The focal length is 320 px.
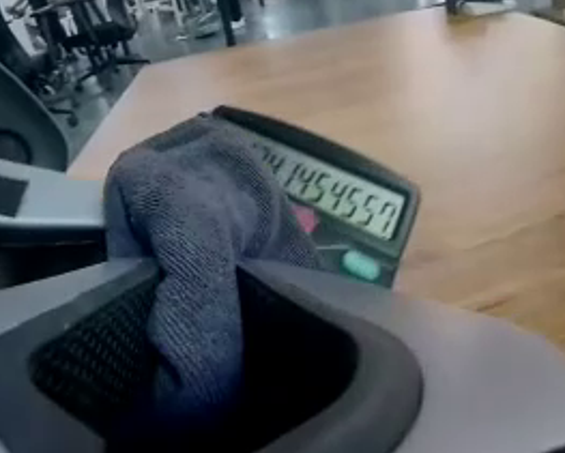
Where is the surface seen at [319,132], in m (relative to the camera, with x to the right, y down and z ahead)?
(0.048, -0.113, 0.396)

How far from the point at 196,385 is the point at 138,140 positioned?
425 mm

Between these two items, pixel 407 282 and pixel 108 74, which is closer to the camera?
pixel 407 282

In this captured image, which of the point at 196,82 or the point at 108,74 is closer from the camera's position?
the point at 196,82

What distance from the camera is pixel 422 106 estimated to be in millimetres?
405

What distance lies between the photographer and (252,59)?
2.106 ft

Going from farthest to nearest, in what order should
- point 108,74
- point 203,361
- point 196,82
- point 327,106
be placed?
1. point 108,74
2. point 196,82
3. point 327,106
4. point 203,361

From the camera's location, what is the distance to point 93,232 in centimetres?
11.0

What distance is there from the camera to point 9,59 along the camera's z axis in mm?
1095

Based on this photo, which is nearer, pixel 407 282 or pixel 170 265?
pixel 170 265

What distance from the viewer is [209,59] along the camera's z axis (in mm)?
690

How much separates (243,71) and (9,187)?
571 millimetres

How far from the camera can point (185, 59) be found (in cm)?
72.4

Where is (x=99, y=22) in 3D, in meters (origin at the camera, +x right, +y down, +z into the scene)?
(-1.353, -1.467, 1.827)

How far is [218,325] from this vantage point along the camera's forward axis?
9.7cm

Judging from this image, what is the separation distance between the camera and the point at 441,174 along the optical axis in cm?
31.3

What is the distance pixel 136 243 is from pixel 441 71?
0.530 metres

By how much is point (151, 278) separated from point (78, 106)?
7.541 ft

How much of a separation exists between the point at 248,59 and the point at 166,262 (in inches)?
26.27

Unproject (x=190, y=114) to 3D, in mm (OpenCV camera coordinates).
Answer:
(-144, -172, 478)

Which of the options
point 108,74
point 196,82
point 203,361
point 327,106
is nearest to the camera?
point 203,361

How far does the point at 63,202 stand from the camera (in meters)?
0.106

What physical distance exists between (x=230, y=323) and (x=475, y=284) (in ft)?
0.657
